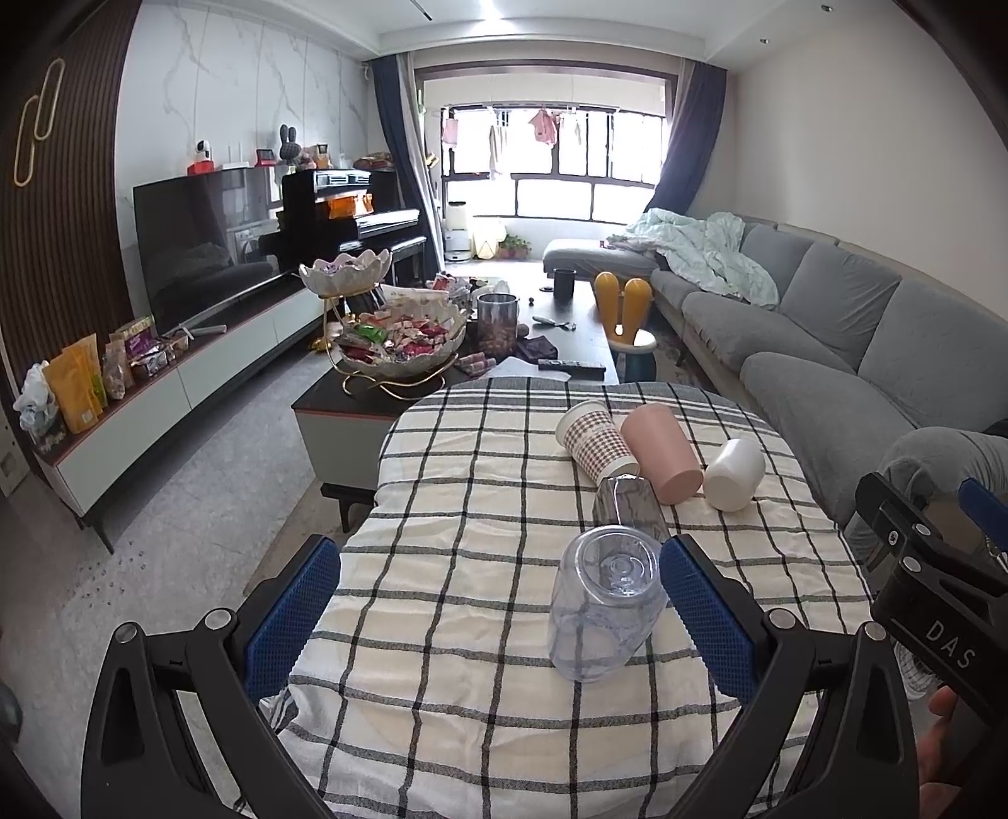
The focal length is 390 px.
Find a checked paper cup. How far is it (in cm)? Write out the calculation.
Position in the image: (586, 430)
Opposite edges: (574, 459), (619, 432)
Size in the image = sqrt((619 - 574)**2 + (459 - 432)**2) = 52 px
Actual size ~ 5.8 cm
Distance from the camera = focal length * actual size / size in the image = 390 * 5.8 / 52 = 43.5 cm
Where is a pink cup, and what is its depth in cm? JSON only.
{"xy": [652, 433], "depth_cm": 41.3}
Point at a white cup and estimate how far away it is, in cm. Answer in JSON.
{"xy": [733, 476], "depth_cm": 35.4}
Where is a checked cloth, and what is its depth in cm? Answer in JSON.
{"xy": [425, 700], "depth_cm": 22.8}
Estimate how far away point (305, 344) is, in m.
2.145
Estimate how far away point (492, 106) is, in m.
3.135
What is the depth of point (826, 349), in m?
1.138
